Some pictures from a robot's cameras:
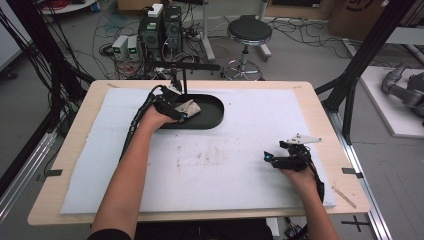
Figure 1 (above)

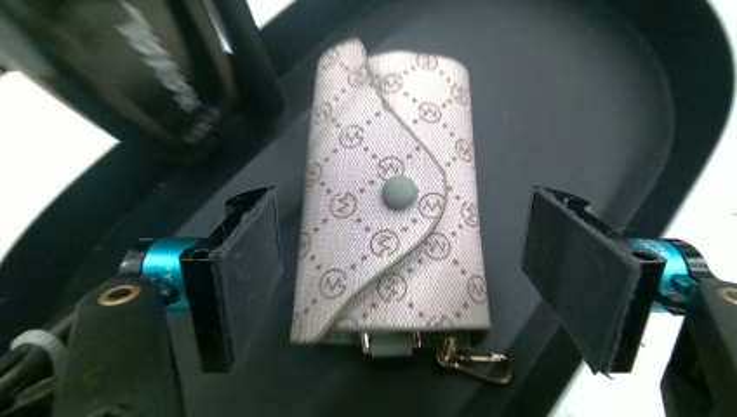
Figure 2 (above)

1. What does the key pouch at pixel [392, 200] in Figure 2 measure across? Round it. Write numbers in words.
Six centimetres
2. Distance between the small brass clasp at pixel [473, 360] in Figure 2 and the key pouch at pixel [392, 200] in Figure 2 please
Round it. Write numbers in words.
Six centimetres
